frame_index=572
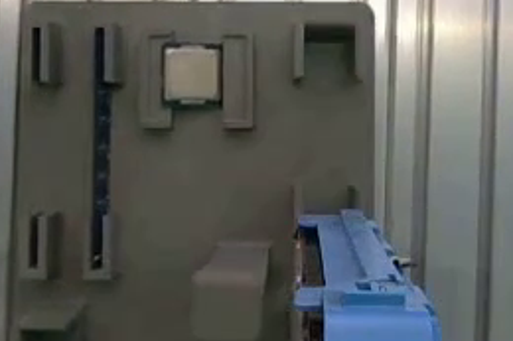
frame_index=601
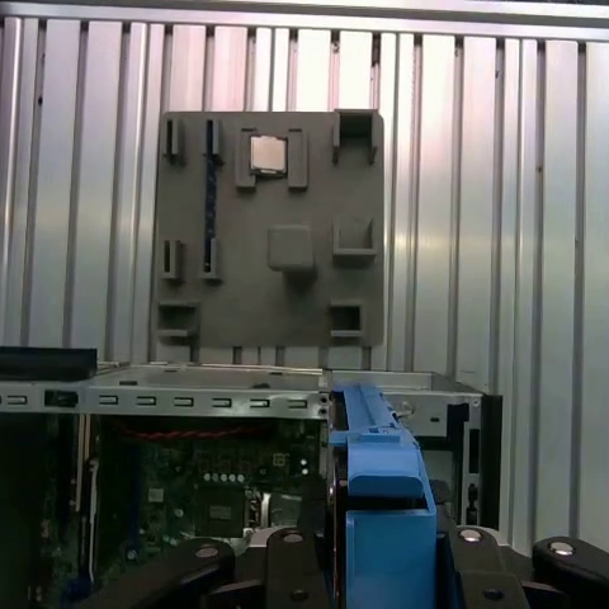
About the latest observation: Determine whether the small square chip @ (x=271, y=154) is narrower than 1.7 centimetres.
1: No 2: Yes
1: No
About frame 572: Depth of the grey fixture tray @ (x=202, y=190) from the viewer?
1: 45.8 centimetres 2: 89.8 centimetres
1: 45.8 centimetres
